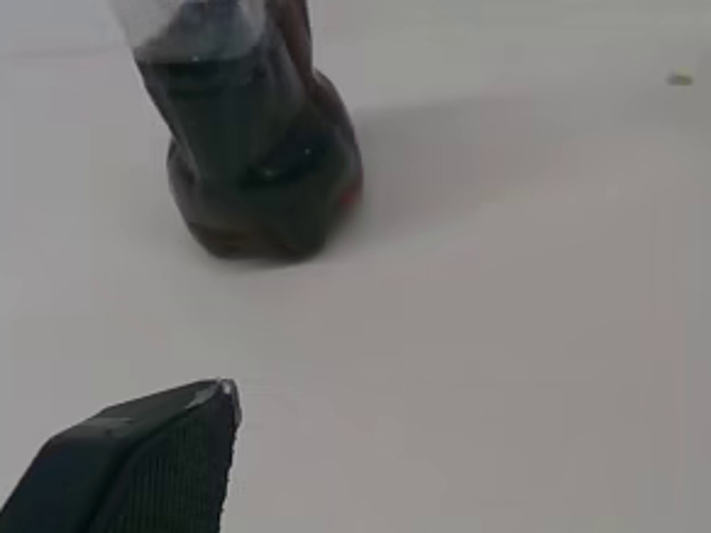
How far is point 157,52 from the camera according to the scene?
0.815 ft

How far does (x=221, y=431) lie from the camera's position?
99mm

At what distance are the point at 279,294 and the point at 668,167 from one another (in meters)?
0.13

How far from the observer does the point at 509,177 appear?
308mm

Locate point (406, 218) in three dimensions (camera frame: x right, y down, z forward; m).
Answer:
(0.016, -0.014, 0.300)

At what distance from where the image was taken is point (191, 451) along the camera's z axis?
8.9cm

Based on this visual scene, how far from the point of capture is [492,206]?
0.30m

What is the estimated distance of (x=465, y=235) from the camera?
289mm

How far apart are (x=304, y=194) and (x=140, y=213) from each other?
0.07 m

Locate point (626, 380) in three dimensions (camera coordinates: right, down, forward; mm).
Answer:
(68, 29, 236)

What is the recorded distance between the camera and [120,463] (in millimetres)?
76

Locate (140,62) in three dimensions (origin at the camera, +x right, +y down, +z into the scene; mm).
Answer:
(-53, -51, 252)

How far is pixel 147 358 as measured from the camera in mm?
269

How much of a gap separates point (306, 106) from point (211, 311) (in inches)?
2.52

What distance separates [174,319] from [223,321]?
0.01 metres

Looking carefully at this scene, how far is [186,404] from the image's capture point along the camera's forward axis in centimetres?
9.2

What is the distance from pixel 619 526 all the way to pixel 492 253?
0.10 meters

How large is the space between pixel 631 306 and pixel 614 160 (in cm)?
6.9
